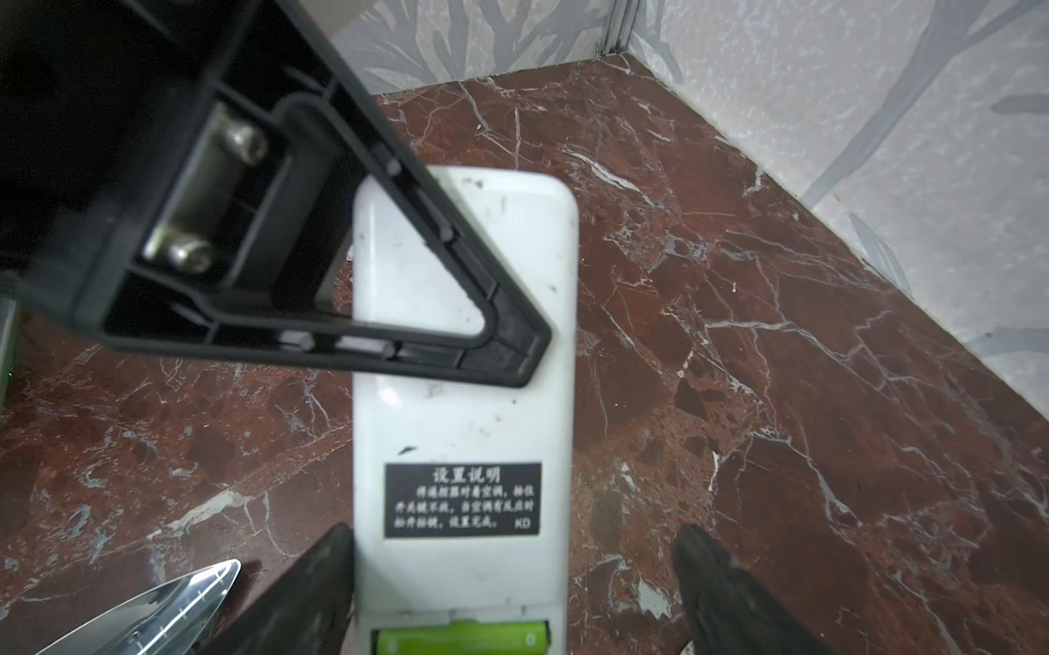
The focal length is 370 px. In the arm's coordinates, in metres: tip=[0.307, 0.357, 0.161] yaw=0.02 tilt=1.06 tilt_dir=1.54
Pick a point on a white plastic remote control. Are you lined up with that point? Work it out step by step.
White plastic remote control: pixel (463, 418)
Spot straight below the gripper: (506, 541)
Error right in the picture ≈ -0.012 m
Error up in the picture ≈ 0.022 m
Picture right, in the arm's axes = (cos(yaw), sin(yaw)) = (cos(0.02), sin(0.02)) = (1.000, 0.020)
Picture up, in the arm's axes = (-sin(yaw), cos(yaw)) = (-0.020, 1.000)
Move = error right * picture right + error up * picture up = -0.012 * (1.000, 0.020) + 0.022 * (-0.020, 1.000) = (-0.012, 0.022) m
Goal = tip + move = (0.307, 0.357) + (-0.012, 0.022) = (0.295, 0.379) m
Distance to move = sqrt((-0.012)^2 + 0.022^2) = 0.025 m
Lined up (within 0.02 m)? 0.025 >= 0.02, so no
